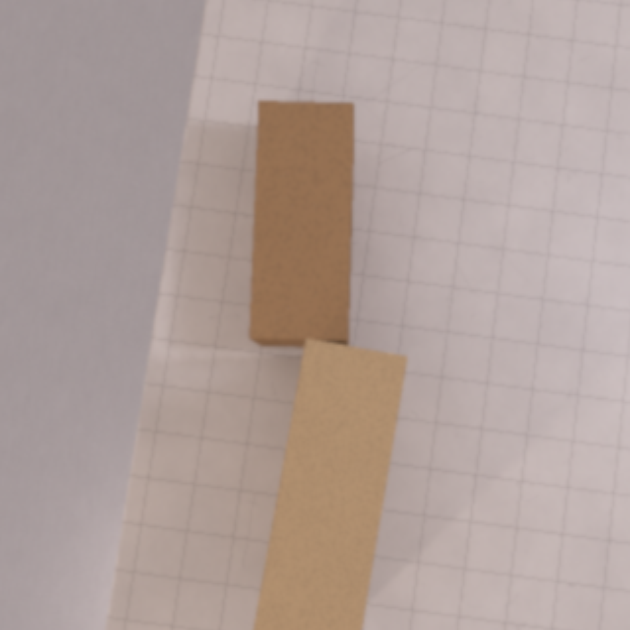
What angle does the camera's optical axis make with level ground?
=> 83 deg
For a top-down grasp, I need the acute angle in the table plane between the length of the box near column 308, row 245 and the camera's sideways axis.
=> 88 deg
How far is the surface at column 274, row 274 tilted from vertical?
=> 90 deg
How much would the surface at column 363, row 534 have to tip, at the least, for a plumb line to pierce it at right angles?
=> 0 deg
